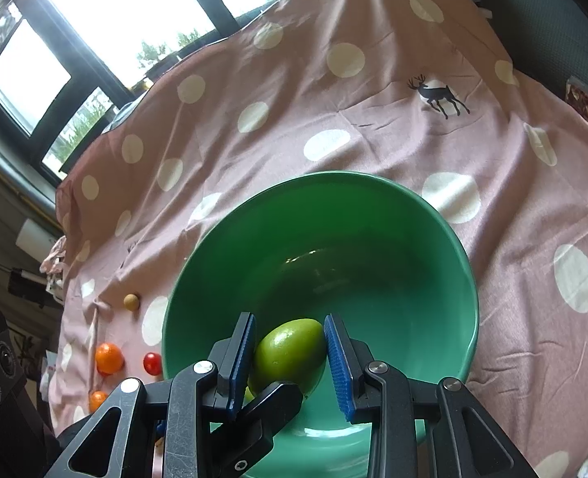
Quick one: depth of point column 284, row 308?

219 mm.

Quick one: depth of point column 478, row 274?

164 mm.

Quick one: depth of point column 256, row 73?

416 mm.

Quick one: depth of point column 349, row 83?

357 mm.

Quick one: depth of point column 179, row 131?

454 mm.

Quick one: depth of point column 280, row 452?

120 mm.

